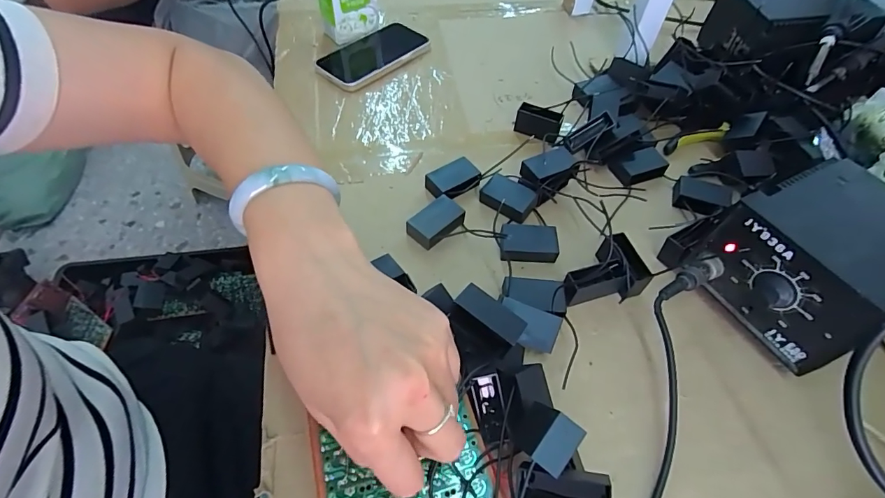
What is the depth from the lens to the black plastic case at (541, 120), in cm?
46.3
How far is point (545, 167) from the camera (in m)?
0.39
